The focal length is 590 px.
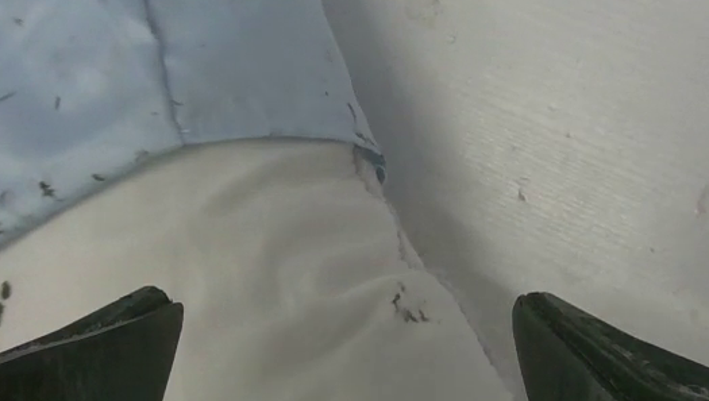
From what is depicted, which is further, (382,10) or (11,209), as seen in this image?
(382,10)

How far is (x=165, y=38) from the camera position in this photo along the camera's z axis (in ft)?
0.713

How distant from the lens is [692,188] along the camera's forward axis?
0.852 ft

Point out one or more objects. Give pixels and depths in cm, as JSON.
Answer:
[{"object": "pillowcase hem", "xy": [84, 72], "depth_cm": 21.5}]

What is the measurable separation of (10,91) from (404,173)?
0.624 feet

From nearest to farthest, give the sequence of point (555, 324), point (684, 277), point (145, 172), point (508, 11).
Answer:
1. point (555, 324)
2. point (145, 172)
3. point (684, 277)
4. point (508, 11)

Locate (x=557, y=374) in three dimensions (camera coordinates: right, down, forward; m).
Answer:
(0.042, 0.036, 0.120)

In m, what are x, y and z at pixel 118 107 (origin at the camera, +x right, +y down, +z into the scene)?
(-0.083, -0.033, 0.207)

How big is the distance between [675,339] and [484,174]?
4.62 inches

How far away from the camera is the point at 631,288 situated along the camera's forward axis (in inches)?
10.53

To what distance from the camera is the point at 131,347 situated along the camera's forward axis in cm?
11.9

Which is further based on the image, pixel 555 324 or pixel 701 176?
pixel 701 176

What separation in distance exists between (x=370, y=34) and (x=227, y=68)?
142 mm

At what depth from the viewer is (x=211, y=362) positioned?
170 mm

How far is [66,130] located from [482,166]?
0.636ft

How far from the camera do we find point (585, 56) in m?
0.286

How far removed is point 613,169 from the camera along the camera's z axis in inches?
10.85

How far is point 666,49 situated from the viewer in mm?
270
